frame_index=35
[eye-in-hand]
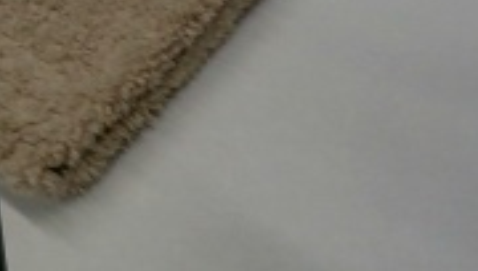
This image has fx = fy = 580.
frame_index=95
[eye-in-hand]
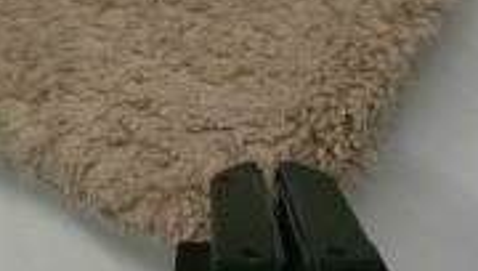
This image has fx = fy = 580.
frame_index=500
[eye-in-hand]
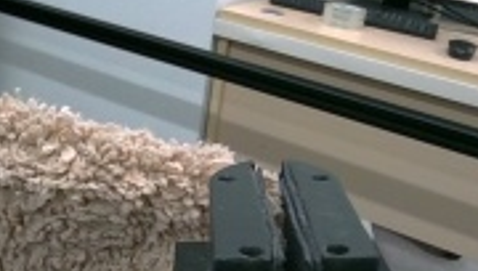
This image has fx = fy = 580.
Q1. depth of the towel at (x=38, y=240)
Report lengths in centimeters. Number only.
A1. 14.7

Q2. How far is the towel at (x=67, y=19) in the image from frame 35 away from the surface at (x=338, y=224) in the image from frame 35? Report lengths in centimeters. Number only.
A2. 11.9

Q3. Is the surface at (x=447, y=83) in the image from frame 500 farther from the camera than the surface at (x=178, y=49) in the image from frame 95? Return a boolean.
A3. true

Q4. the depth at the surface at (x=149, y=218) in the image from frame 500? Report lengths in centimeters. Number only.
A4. 13.9

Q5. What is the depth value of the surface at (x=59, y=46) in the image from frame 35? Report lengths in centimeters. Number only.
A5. 19.6

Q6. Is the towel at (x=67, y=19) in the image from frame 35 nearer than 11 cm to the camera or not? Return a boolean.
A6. false

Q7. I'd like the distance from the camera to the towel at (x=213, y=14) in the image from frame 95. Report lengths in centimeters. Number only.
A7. 15.5

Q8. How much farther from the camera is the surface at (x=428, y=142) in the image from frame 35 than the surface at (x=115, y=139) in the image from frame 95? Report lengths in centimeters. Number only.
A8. 2.5

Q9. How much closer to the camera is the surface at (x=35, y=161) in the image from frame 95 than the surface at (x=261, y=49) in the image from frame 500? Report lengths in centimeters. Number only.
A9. 127.3

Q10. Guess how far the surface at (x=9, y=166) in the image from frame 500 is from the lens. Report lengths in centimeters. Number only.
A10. 14.2

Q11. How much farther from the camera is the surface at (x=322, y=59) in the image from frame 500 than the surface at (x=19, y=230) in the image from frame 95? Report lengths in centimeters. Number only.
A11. 117.6

